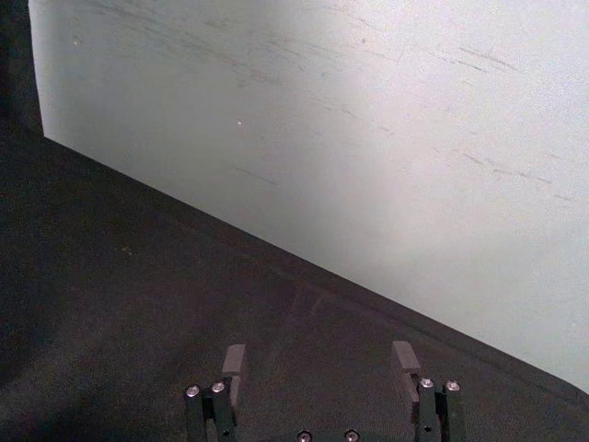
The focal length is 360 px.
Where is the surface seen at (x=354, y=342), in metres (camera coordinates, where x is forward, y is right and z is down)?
(0.334, 0.056, 0.111)

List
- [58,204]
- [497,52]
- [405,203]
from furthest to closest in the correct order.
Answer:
[405,203] > [497,52] > [58,204]

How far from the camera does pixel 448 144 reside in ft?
1.994

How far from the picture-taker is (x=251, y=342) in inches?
11.70

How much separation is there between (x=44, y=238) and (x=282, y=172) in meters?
0.458

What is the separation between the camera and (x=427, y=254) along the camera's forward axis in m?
0.690

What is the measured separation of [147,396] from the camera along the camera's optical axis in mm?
233

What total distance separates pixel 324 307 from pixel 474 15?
1.597 ft

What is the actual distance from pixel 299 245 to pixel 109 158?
495 millimetres

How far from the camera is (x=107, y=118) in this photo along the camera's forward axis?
807 mm

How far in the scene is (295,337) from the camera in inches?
12.51

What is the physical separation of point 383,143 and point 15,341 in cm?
57.2

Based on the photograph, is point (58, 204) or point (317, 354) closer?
point (317, 354)

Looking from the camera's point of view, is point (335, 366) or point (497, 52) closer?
point (335, 366)

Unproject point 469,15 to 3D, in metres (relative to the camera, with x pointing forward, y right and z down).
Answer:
(0.533, 0.261, -0.306)

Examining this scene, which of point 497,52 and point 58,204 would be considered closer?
point 58,204

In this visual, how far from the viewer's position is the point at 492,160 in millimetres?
594

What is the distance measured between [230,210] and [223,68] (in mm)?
286

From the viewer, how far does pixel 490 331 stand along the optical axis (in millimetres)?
705

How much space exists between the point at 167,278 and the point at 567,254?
64.0cm

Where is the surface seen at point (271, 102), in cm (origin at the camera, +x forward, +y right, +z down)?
(67.8, -4.2, -22.3)

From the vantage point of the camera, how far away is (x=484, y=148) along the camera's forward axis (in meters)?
0.592

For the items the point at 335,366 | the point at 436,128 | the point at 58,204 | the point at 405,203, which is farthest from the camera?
the point at 405,203
